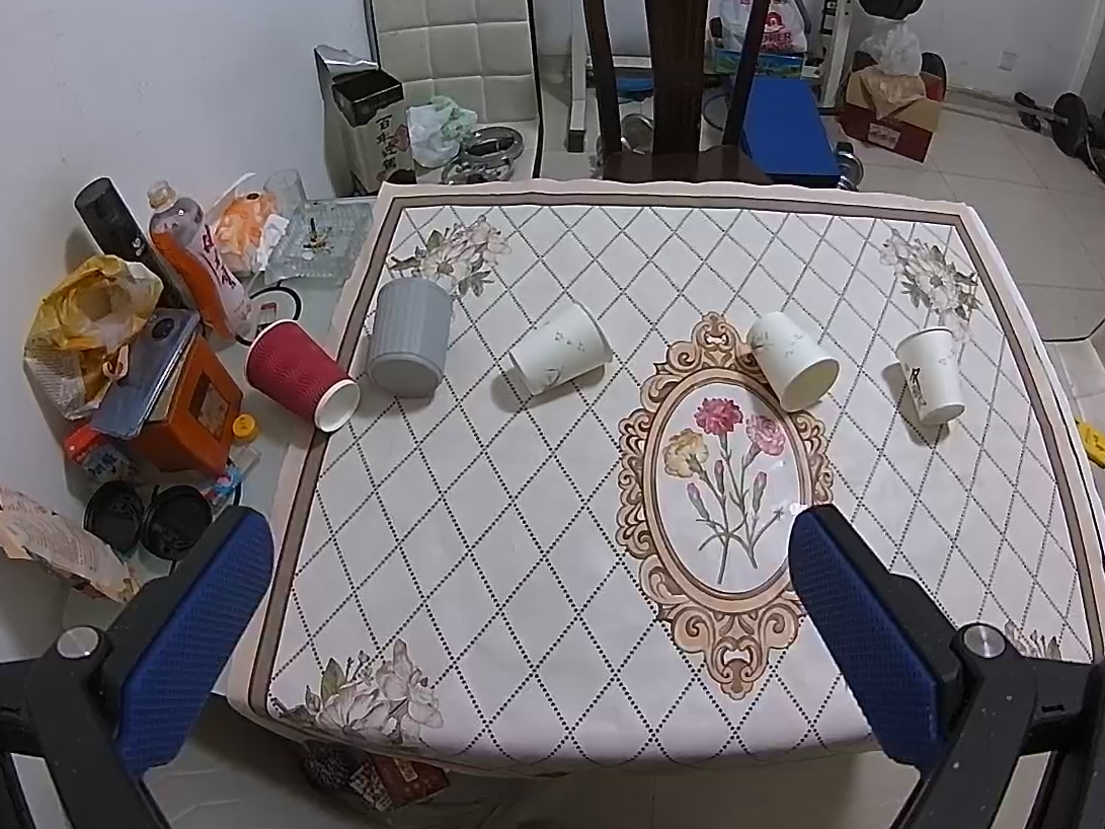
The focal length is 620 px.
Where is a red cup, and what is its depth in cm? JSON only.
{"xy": [285, 363], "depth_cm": 60.9}
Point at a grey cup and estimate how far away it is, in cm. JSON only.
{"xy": [409, 345], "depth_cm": 61.2}
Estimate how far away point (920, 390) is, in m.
0.564
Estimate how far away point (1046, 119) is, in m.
2.178
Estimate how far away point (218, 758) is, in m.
0.545
